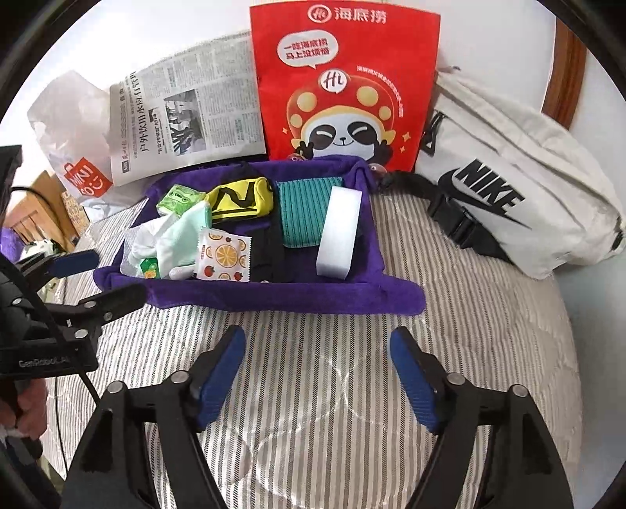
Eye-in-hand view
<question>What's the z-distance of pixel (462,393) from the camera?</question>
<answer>6.1cm.</answer>
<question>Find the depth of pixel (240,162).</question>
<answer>34.2cm.</answer>
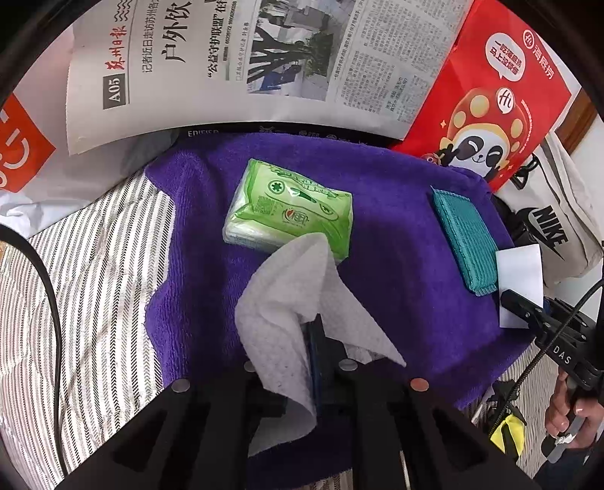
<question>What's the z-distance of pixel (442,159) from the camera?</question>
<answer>20.4cm.</answer>
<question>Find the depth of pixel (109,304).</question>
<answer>10.9cm.</answer>
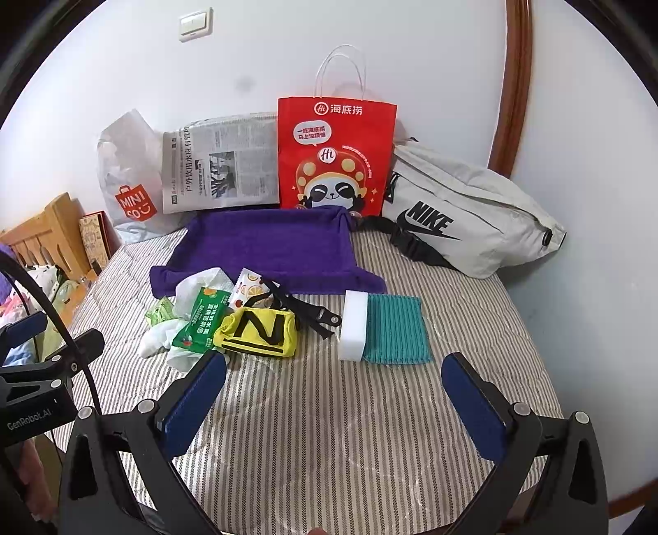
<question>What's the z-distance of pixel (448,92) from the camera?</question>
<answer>44.5cm.</answer>
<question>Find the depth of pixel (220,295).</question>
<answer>35.6cm.</answer>
